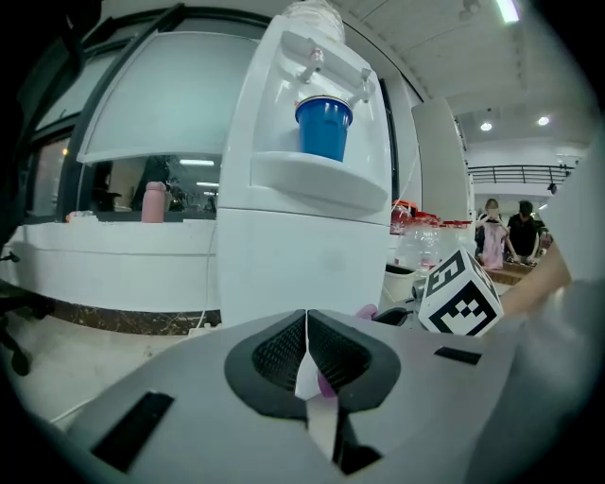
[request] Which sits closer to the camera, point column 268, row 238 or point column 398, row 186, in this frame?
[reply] Point column 268, row 238
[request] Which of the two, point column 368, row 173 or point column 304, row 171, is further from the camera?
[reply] Point column 368, row 173
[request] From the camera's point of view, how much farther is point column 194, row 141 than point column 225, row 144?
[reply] Roughly 0.452 m
